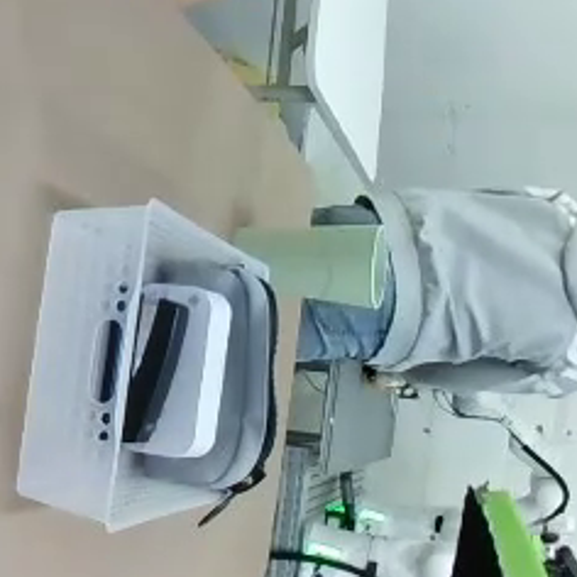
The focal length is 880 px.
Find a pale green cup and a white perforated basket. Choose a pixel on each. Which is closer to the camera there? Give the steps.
Pale green cup: pixel (336, 265), depth ~ 88.4 cm
White perforated basket: pixel (108, 253), depth ~ 57.4 cm
Compare the depths: 57.4 < 88.4
Answer: white perforated basket
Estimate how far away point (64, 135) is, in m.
0.600
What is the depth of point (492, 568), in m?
0.120
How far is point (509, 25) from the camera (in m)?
3.287
